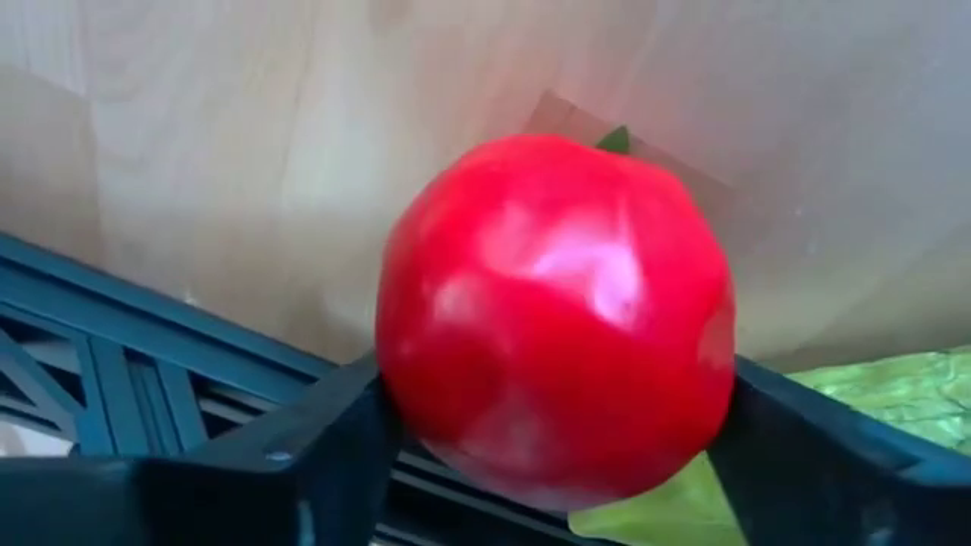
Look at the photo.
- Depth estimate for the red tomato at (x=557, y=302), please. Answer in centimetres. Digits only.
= 7.2
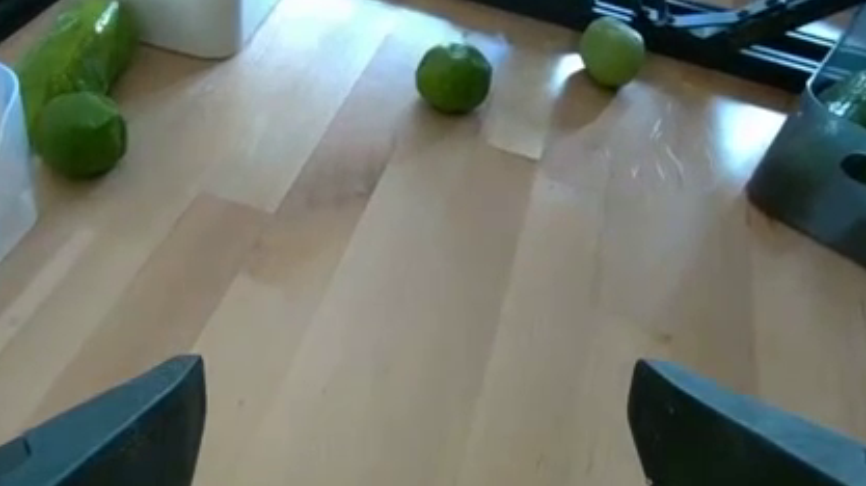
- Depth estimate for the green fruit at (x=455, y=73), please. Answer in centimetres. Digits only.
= 45.6
